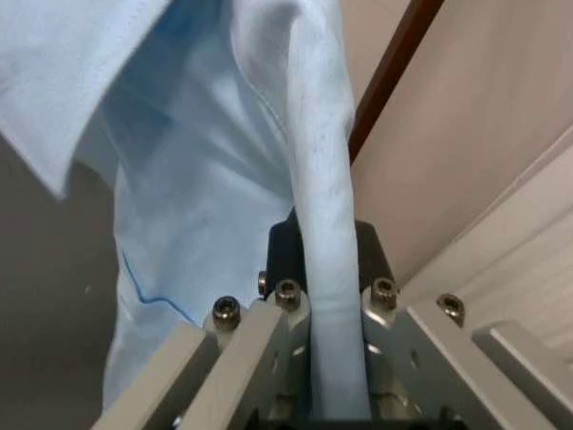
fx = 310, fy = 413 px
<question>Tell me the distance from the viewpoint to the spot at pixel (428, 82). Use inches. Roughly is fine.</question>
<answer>28in.</answer>
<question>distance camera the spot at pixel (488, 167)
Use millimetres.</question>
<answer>That's 804mm.</answer>
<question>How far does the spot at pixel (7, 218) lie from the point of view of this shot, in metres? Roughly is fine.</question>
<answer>The camera is 0.71m from the spot at pixel (7, 218).</answer>
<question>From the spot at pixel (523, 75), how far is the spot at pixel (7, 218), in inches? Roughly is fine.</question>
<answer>Looks like 47in.</answer>
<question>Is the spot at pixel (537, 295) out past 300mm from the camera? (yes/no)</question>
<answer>Yes.</answer>
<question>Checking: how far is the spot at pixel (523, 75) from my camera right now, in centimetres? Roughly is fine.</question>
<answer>Roughly 66cm.</answer>
